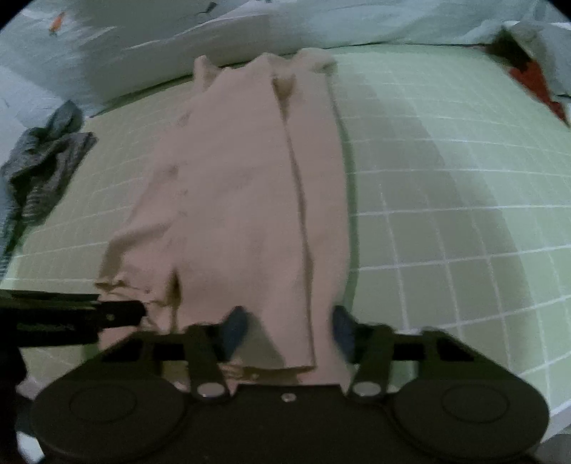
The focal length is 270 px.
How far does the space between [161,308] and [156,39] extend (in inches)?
19.19

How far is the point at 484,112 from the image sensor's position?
0.793 feet

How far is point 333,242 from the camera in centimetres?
17.9

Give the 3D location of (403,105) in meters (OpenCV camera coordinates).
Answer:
(0.131, -0.170, 0.263)

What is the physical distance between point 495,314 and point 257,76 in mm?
337

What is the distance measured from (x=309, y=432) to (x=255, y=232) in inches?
5.75

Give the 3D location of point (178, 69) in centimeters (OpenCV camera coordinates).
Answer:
(-23.1, -36.5, 41.4)

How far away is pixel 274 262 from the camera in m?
0.159

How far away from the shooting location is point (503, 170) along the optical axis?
0.192 m

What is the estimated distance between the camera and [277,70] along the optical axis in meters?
0.288

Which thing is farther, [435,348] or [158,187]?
[158,187]

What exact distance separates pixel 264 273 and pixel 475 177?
7.93 inches

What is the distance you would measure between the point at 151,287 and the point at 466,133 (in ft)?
1.101

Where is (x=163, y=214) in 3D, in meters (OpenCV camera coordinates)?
(-0.114, -0.032, 0.215)

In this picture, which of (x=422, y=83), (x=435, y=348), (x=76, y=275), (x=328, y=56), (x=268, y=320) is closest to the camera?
(x=435, y=348)

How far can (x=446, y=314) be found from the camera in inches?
5.67

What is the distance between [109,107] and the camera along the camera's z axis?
19.54 inches

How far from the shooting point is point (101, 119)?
47.9 centimetres

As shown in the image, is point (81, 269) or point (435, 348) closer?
point (435, 348)

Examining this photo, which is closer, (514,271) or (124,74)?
(514,271)

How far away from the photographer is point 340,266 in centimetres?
16.9

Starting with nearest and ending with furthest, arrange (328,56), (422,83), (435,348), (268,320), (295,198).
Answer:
(435,348) < (268,320) < (295,198) < (422,83) < (328,56)

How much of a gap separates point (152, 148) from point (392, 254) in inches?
12.79
